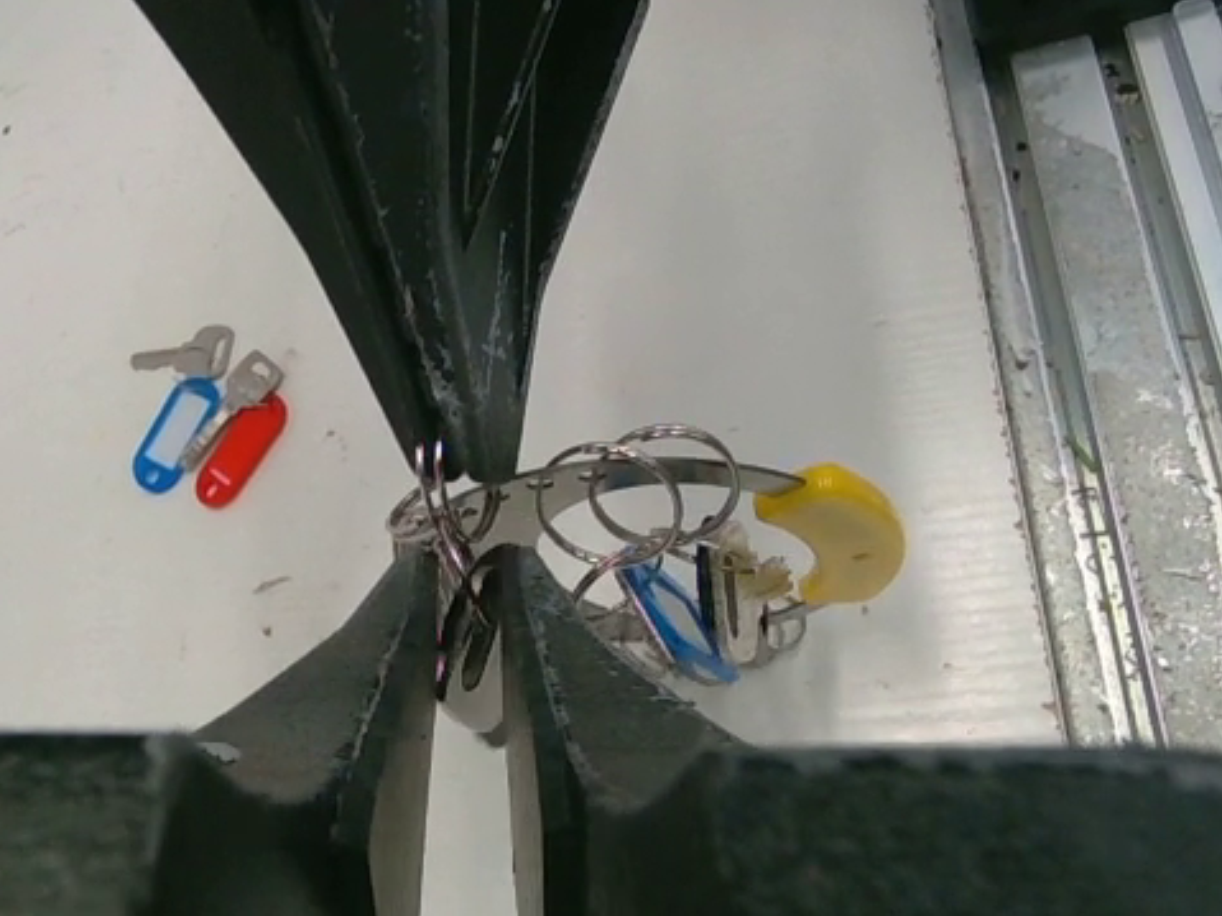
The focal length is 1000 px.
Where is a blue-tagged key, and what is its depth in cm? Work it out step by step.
Location: (192, 404)
Endpoints: (146, 489), (203, 378)
Apparent span = sqrt((203 - 146)^2 + (489 - 378)^2) = 125 px
Real span ≈ 4.8 cm
Depth = focal length * real span / apparent span = 1000 * 4.8 / 125 = 38.4 cm
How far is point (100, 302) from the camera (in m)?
0.442
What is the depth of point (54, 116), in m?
0.513
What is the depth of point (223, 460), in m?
0.372
